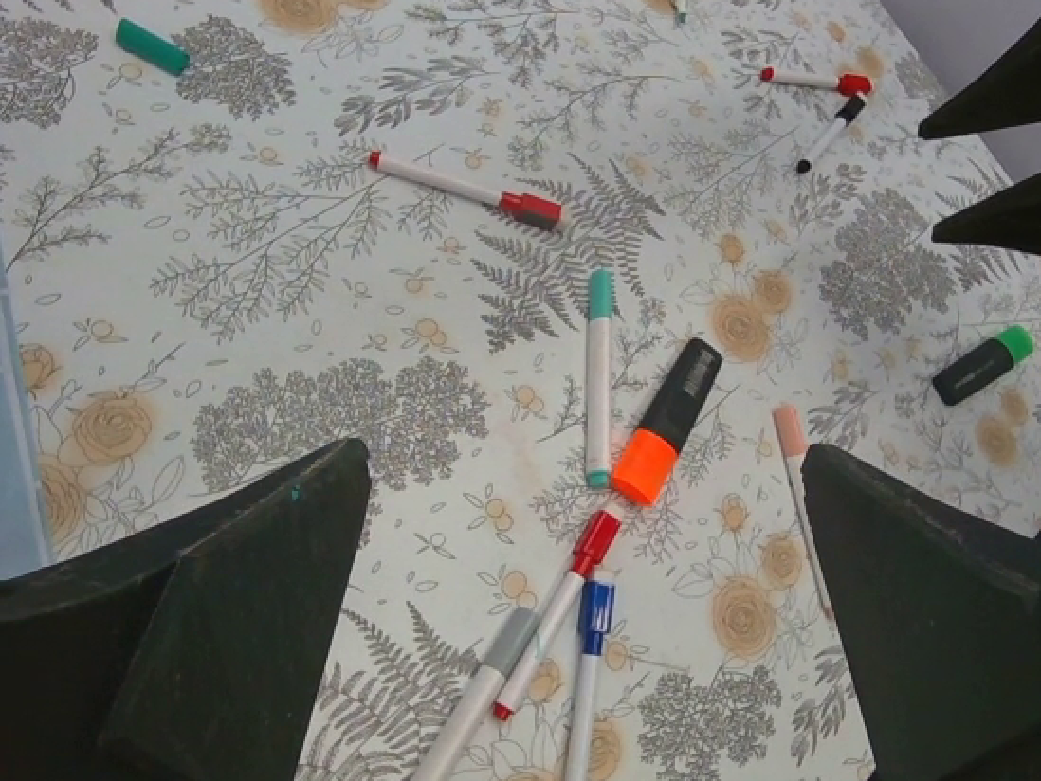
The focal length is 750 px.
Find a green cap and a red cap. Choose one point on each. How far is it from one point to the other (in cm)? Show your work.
Green cap: at (133, 38), depth ≈ 35.3 cm
Red cap: at (600, 531), depth ≈ 36.1 cm
Difference in the image plane ≈ 32.7 cm
Depth difference = 36.1 - 35.3 = 0.8 cm
Distance = √(difference in the image plane² + depth difference²) = √(32.7² + 0.8²) = 32.7 cm
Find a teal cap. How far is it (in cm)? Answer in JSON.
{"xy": [600, 281], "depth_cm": 42.0}
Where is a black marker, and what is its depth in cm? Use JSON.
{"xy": [1000, 353], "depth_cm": 53.5}
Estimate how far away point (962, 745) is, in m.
0.09
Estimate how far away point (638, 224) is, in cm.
45.5
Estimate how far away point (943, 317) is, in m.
0.55
